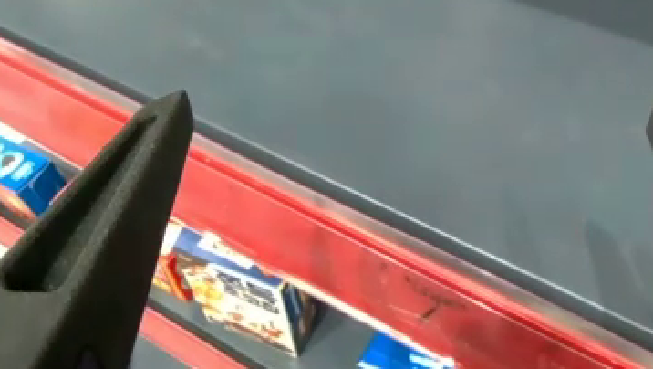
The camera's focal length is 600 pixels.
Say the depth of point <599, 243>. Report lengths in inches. 8.6 inches
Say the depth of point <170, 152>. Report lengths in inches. 4.4 inches
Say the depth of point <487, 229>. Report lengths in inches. 8.8 inches
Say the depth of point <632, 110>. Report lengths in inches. 9.8 inches
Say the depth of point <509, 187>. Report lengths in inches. 9.2 inches
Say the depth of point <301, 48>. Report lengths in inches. 11.0 inches
